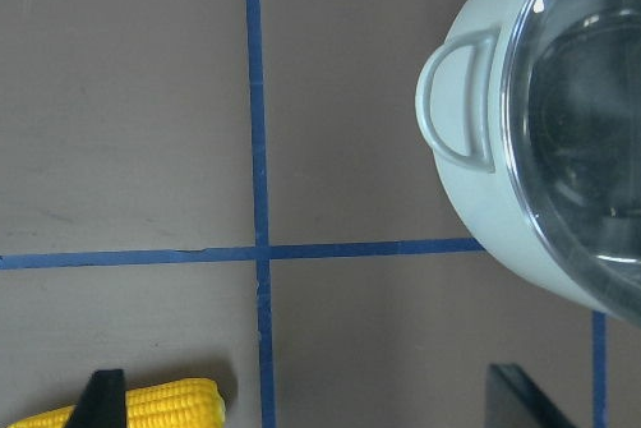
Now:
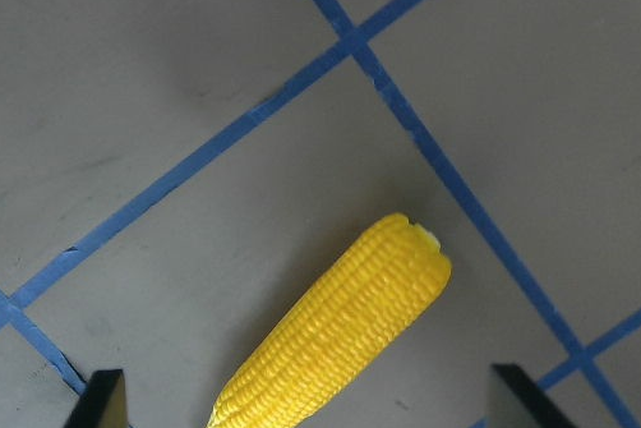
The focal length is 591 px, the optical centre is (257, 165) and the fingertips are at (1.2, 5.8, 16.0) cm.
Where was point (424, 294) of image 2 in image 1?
out of view
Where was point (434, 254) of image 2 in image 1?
[213, 424]
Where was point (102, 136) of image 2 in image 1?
[71, 202]
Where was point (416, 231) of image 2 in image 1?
[215, 401]
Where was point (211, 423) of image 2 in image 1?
out of view
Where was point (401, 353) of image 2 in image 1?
out of view
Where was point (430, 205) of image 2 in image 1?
[241, 392]
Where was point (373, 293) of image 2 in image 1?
[158, 422]
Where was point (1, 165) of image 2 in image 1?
out of view
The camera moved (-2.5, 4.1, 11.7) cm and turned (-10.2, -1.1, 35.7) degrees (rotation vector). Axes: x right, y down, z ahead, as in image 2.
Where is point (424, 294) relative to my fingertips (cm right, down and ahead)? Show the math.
Same point in image 1: out of view, so can't triangulate
Estimated depth ≈ 29.0 cm
Right of the camera = (x - centre x) × depth / focal length = (424 - 257) × 29.0 / 591 = 8.2 cm
Down from the camera = (y - centre y) × depth / focal length = (294 - 165) × 29.0 / 591 = 6.3 cm
Offset = (right, down, depth) - fingertips = (8.2, 6.3, 29.0) - (1.2, 5.8, 16.0) = (7.0, 0.5, 13.0) cm
Would the fingertips close on that exact spot? no
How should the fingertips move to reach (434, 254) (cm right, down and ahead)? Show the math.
Same point in image 1: (213, 424)
Lens distortion: small
Without the rotation = (213, 424) rotated by (10.2, 1.1, -35.7) degrees = (346, 288)
Parallax in x = 346 - 434 = -88 px
Pixels from centre = 346 - 257 = 89 px
Depth = (focal length × move right - pixels from centre × move ahead) / parallax = (591 × (-2.5) - 89 × 11.7) / (-88) = (-1477.5 - 1041.3) / (-88) = -2518.8 / (-88) = 28.6 cm
Right of the camera = (x - centre x) × depth / focal length = (434 - 257) × 28.6 / 591 = 8.6 cm
Down from the camera = (y - centre y) × depth / focal length = (254 - 165) × 28.6 / 591 = 4.3 cm
Offset = (right, down, depth) - fingertips = (8.6, 4.3, 28.6) - (1.2, 5.8, 16.0) = (7.4, -1.5, 12.6) cm
Would the fingertips close on that exact spot? no
